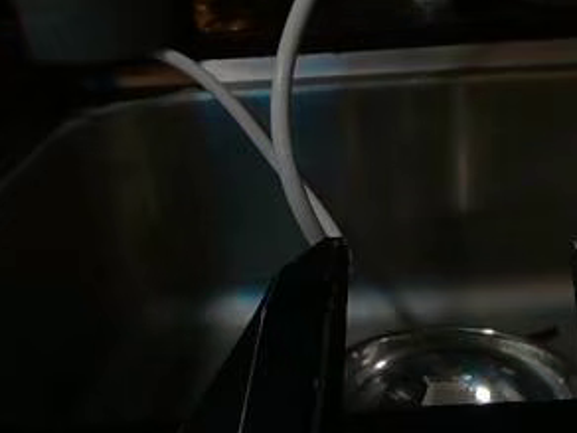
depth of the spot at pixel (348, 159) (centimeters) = 58.5
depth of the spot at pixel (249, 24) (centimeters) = 61.4
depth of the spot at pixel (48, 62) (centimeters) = 57.2
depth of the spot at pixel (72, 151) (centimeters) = 55.2
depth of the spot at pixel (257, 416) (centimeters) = 7.5
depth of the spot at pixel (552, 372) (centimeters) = 48.6
